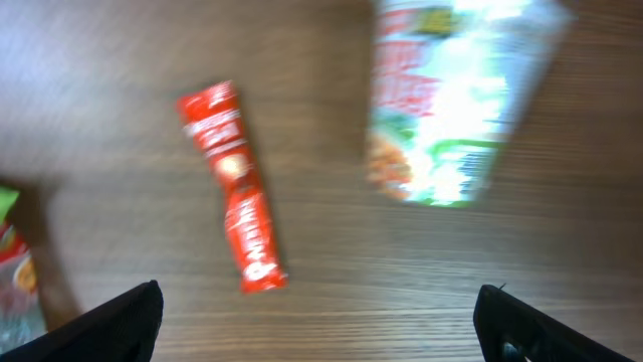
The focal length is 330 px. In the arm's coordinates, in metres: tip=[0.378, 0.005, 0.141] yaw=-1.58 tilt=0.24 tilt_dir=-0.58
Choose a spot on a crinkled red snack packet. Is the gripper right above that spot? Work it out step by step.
Crinkled red snack packet: at (208, 109)
Where the gripper would land: (292, 182)
Error right in the image ≈ -0.056 m
Error up in the image ≈ 0.052 m
Image right, in the arm's axes = (cos(yaw), sin(yaw)) = (cos(-1.58), sin(-1.58)) = (-0.009, -1.000)
Image up, in the arm's axes = (-sin(yaw), cos(yaw)) = (1.000, -0.009)
Move = error right × image right + error up × image up = -0.056 × (-0.009, -1.000) + 0.052 × (1.000, -0.009) = (0.053, 0.056) m
New position = tip + move = (0.378, 0.005) + (0.053, 0.056) = (0.431, 0.061) m
Length of the move = √(0.053² + 0.056²) = 0.077 m
Lined up (within 0.02 m)? 0.077 ≥ 0.02, so no
